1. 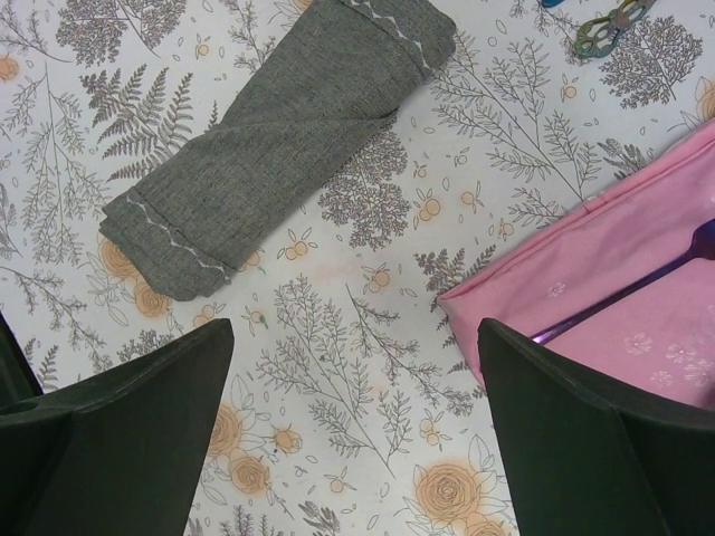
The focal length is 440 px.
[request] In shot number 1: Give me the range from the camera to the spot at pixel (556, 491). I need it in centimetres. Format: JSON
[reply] {"estimate_cm": 9.1}
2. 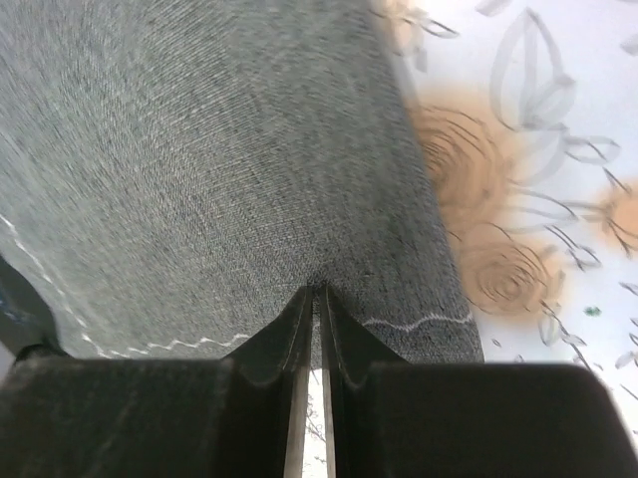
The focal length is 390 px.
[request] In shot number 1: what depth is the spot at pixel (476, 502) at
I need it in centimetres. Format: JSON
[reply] {"estimate_cm": 29.7}
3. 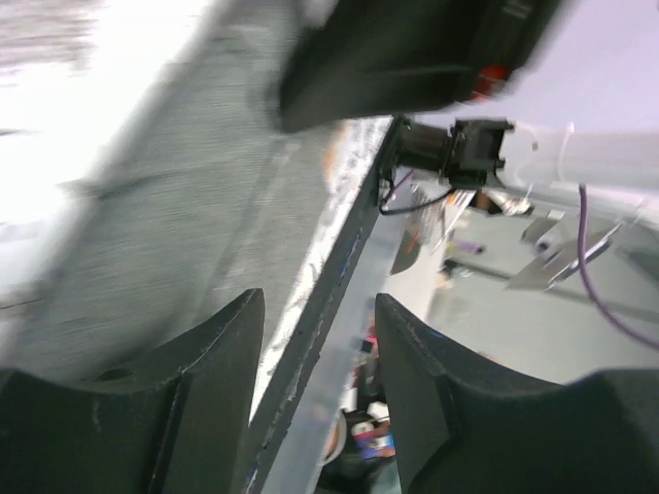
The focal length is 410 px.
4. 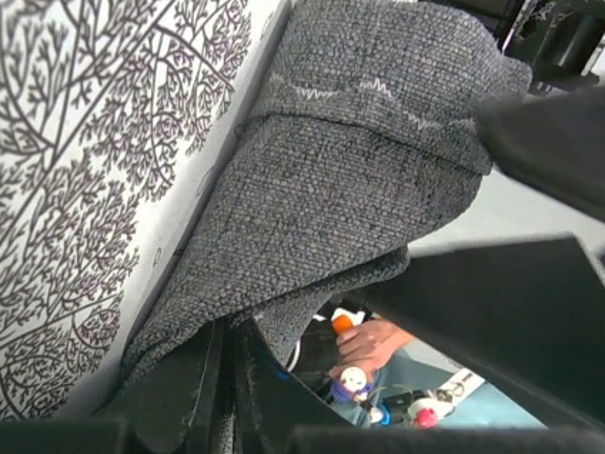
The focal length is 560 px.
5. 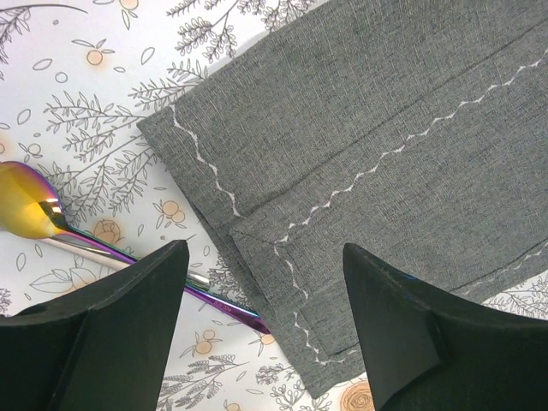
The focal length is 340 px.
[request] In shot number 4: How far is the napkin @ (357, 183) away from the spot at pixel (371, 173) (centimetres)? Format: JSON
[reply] {"estimate_cm": 0.4}
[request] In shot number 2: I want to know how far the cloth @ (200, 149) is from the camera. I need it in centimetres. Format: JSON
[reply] {"estimate_cm": 13.9}
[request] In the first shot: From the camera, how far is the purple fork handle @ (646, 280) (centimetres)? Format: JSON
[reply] {"estimate_cm": 27.9}
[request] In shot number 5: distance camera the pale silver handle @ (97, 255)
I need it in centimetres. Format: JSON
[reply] {"estimate_cm": 21.1}
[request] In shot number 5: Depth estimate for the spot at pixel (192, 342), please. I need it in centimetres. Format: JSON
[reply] {"estimate_cm": 24.2}
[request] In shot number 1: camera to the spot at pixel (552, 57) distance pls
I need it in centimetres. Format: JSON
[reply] {"estimate_cm": 29.0}
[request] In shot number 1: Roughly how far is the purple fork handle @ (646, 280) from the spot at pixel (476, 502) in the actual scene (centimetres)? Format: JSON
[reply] {"estimate_cm": 18.5}
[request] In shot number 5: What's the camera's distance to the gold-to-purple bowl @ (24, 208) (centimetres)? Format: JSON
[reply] {"estimate_cm": 19.2}
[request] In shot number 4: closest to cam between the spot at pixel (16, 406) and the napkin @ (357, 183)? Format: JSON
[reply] {"estimate": "spot at pixel (16, 406)"}
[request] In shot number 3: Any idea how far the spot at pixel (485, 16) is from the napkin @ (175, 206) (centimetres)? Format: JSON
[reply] {"estimate_cm": 12.7}
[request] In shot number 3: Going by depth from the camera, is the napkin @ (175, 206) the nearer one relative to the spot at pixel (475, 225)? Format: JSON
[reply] {"estimate": true}
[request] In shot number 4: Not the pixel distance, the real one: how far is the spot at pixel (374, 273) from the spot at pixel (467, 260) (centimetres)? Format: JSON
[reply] {"estimate_cm": 4.2}
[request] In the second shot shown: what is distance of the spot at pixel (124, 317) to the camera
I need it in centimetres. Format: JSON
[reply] {"estimate_cm": 21.6}
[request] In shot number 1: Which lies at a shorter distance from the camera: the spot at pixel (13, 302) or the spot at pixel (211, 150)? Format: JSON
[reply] {"estimate": "spot at pixel (211, 150)"}
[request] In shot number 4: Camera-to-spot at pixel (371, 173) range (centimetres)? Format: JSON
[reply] {"estimate_cm": 12.0}
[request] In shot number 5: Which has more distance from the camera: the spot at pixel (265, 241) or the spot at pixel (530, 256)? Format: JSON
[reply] {"estimate": "spot at pixel (530, 256)"}
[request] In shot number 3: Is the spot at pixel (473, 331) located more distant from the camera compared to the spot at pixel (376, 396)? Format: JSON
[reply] {"estimate": true}
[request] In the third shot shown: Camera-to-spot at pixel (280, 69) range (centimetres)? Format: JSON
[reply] {"estimate_cm": 16.0}
